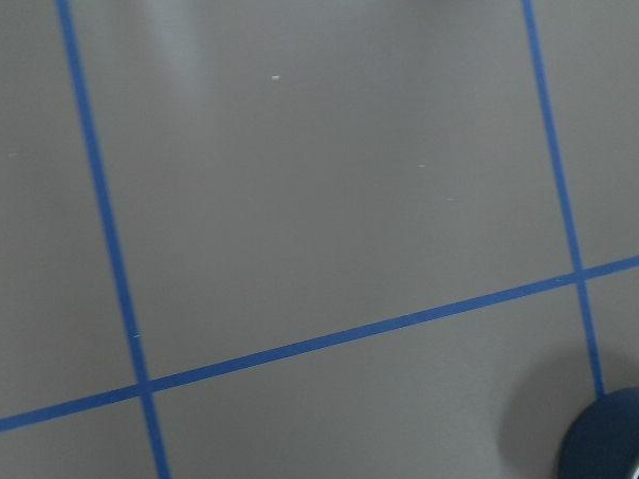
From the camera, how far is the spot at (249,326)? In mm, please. 412 millimetres
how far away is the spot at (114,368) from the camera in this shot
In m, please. 0.393 metres
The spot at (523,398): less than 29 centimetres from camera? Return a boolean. false
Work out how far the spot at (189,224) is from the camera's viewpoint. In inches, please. 15.8 inches
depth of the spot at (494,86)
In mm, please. 449 millimetres
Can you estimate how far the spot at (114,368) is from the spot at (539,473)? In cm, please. 39.3 centimetres
